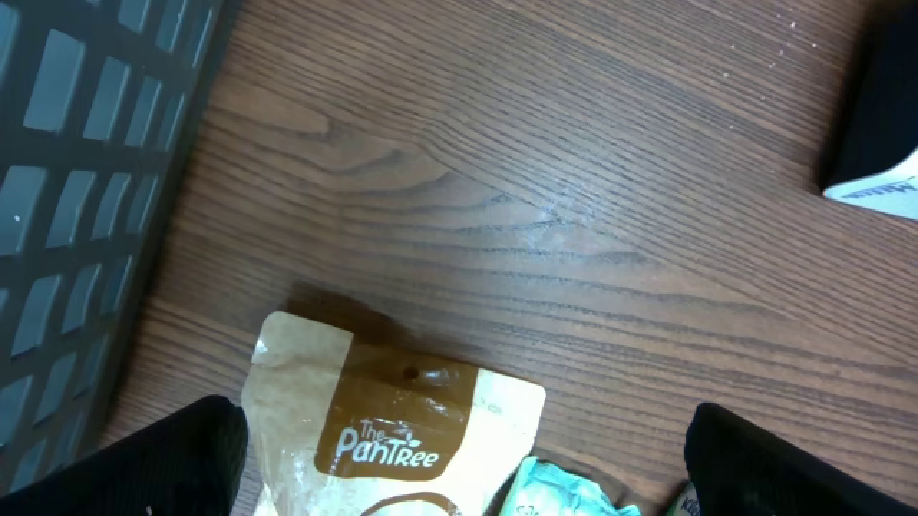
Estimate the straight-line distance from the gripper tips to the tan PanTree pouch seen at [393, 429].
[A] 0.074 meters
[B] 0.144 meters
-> B
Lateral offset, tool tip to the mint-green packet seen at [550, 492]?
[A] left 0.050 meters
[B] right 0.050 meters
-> B
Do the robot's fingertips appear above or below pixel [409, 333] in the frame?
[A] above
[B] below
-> B
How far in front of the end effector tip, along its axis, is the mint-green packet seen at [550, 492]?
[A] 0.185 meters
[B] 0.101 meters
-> B
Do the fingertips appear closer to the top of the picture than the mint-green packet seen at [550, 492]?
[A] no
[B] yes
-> B
